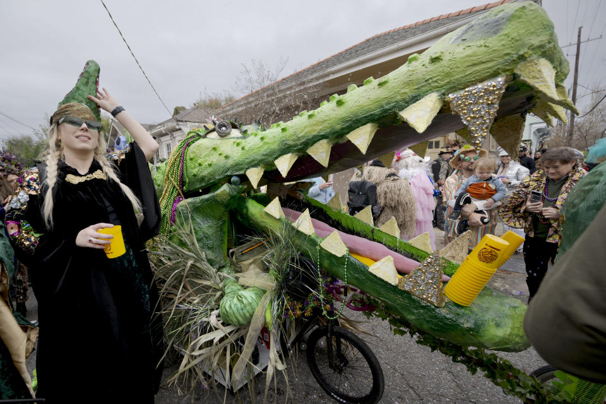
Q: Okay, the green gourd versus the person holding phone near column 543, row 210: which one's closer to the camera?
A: green gourd
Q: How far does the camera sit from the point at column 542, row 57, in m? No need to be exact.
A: 1.3
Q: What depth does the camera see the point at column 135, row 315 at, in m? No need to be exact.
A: 1.8
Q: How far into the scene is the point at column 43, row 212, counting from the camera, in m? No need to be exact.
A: 1.6
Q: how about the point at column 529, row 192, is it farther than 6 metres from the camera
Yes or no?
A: No
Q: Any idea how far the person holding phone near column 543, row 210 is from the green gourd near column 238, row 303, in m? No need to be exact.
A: 2.6
